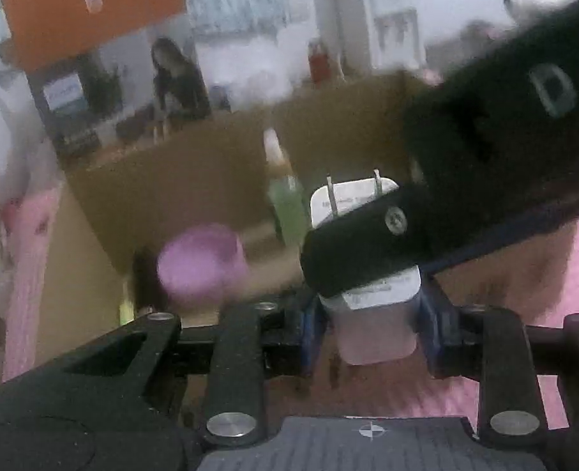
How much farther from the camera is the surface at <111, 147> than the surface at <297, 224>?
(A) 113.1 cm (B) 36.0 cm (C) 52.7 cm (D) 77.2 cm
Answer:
D
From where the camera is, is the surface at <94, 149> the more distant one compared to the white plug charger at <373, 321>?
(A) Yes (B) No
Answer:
A
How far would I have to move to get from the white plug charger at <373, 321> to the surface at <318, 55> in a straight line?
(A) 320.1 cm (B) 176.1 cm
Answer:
B
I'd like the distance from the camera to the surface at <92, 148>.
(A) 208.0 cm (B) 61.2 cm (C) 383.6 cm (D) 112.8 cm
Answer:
D
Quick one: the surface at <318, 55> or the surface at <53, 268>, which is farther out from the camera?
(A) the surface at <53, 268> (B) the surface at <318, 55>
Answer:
B
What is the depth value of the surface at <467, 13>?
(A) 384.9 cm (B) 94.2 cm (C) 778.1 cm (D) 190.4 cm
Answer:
D
